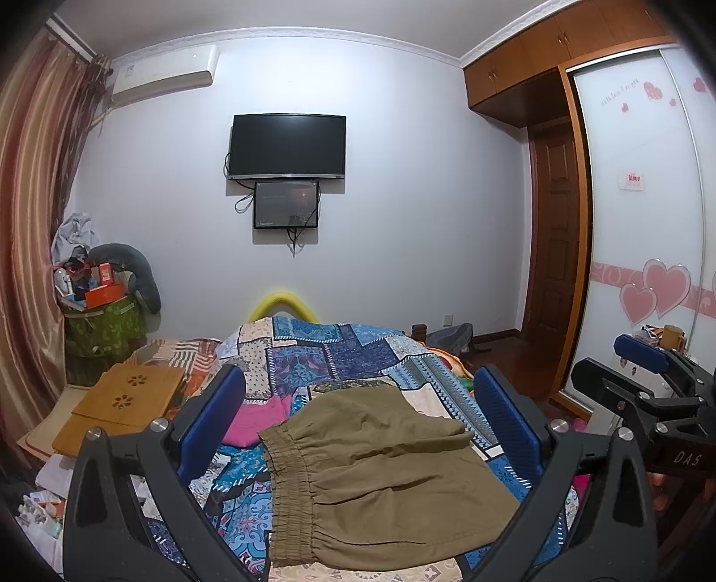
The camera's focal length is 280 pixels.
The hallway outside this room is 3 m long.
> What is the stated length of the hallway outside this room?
The hallway outside this room is stated to be 3 m long.
> depth of point <502, 204>
(in cm) No need to be exact. Answer in a sentence.
Point <502, 204> sits about 212 cm away.
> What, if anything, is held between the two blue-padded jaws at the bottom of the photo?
Nothing is held between the two jaws.
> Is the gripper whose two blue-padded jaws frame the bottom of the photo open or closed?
It is open.
> Please tell me whether point <461, 74> or the olive-brown elastic-waist pants @ <380, 475> is farther from the camera. Answer in a sentence.
Point <461, 74> lies farther out.
> Depth of point <191, 99> from the viewer (cm)? No need to be exact. Tell me briefly.
Depth: 128 cm.
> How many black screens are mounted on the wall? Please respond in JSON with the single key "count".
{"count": 2}
